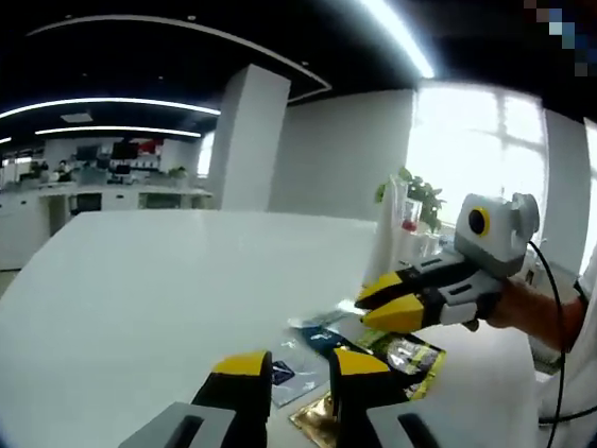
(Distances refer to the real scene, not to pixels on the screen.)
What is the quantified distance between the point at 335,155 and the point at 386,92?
3.770 ft

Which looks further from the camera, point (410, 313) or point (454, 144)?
point (454, 144)

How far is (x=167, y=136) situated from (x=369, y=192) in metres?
4.699

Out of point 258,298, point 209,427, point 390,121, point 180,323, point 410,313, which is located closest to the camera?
point 209,427

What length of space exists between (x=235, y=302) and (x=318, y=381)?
143mm

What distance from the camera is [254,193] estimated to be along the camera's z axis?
289.1 cm

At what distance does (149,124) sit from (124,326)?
5658 mm

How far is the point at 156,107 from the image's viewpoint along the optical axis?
3.612 metres

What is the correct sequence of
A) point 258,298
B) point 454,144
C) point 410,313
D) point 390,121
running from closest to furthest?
1. point 410,313
2. point 258,298
3. point 454,144
4. point 390,121

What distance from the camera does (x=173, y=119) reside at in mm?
4317

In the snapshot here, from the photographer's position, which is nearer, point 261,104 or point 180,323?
point 180,323

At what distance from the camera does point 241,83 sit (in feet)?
7.998

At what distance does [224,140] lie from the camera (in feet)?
8.672

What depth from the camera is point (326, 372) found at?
0.159 meters

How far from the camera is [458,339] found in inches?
8.42

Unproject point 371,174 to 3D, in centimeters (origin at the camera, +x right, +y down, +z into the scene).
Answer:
(88.1, -61.4, 261.0)

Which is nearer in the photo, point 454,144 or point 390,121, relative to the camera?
point 454,144

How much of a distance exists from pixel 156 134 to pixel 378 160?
489.1cm

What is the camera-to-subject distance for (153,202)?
7.267 feet

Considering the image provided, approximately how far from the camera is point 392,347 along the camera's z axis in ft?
0.642

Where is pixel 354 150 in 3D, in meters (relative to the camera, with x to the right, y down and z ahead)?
(0.718, -0.969, 2.762)

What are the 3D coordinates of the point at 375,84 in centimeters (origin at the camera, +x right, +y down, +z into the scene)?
(101.8, -190.2, 247.8)

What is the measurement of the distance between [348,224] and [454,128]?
1.988 metres
